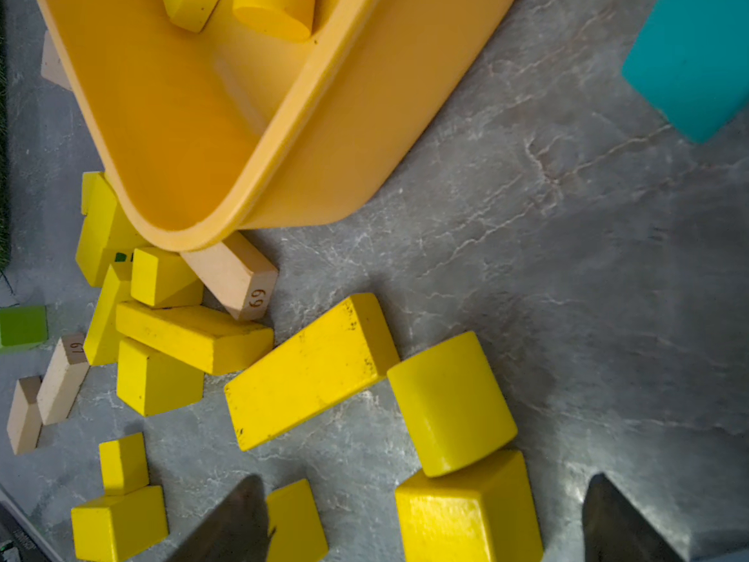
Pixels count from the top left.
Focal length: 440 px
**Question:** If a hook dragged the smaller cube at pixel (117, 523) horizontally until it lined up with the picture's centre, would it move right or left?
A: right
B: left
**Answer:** A

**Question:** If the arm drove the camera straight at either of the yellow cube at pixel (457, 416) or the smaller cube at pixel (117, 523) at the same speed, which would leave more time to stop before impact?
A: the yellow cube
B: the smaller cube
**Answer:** B

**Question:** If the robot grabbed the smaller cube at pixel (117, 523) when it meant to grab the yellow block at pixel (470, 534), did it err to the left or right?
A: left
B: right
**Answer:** A

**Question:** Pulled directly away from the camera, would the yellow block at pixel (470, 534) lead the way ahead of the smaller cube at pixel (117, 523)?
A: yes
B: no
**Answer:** B

